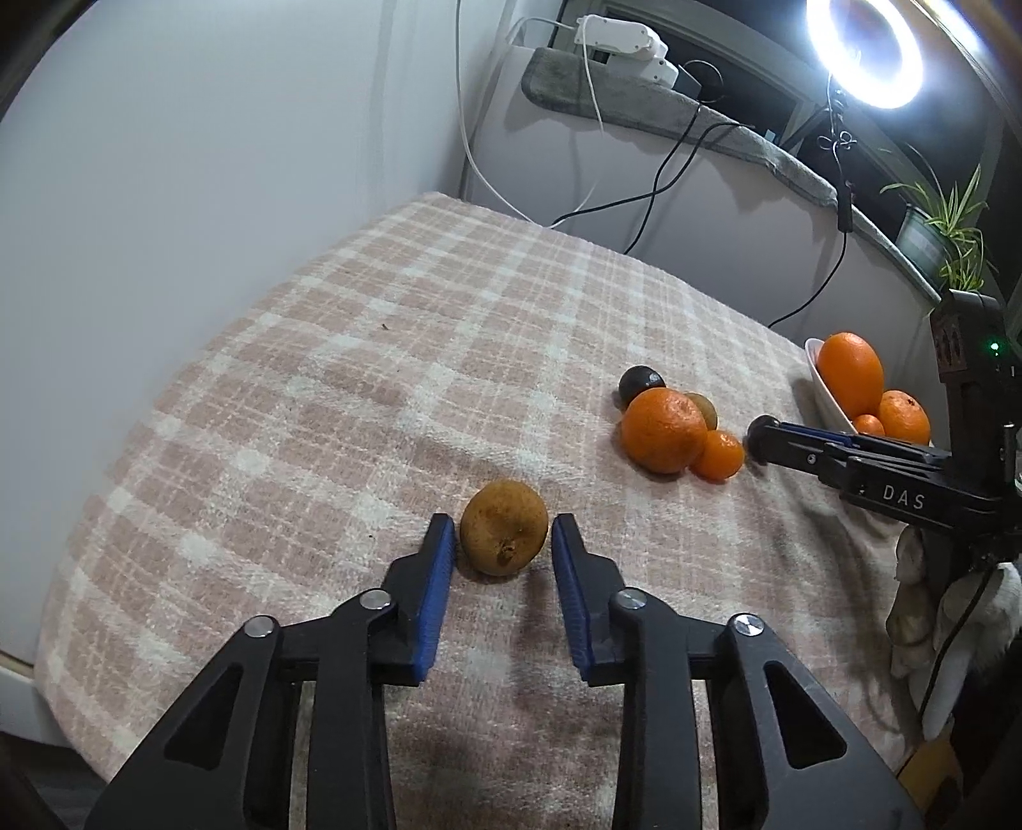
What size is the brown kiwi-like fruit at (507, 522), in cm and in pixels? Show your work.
Real size ≈ 2.9 cm
Opposite edges: (468, 561), (537, 493)
Size in pixels = √((537 - 468)² + (561 - 493)²) = 97 px
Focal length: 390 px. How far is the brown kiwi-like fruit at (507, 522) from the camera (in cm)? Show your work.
Distance = focal length · real size / size in pixels = 390 · 2.9 / 97 = 11.7 cm
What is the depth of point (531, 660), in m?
0.102
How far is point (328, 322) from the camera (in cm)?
18.2
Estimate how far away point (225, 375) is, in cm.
14.3
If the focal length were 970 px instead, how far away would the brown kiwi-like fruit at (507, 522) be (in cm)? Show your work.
Distance = focal length · real size / size in pixels = 970 · 2.9 / 97 = 29.0 cm
